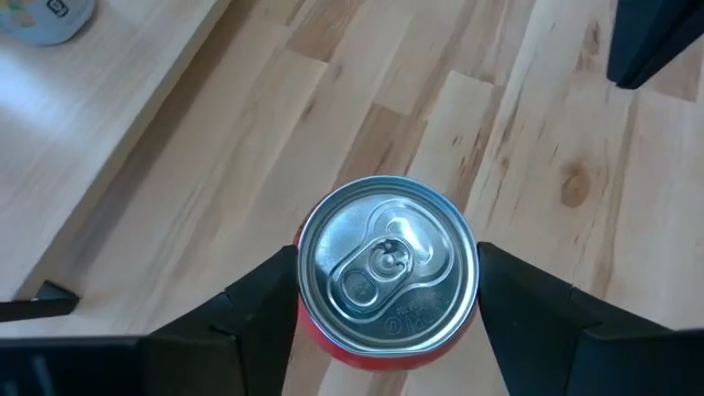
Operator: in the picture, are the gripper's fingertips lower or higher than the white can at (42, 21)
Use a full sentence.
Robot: The gripper's fingertips are lower in the picture.
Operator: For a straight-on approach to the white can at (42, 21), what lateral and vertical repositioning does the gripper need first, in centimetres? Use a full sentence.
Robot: Relative to where the gripper currently aims, the white can at (42, 21) lies 19.4 centimeters left and 8.4 centimeters up.
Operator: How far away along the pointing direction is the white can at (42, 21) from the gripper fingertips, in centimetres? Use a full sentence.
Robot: The gripper's remaining advance to be level with the white can at (42, 21) is 13.5 centimeters.
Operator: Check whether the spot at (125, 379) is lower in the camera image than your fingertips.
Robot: Yes.
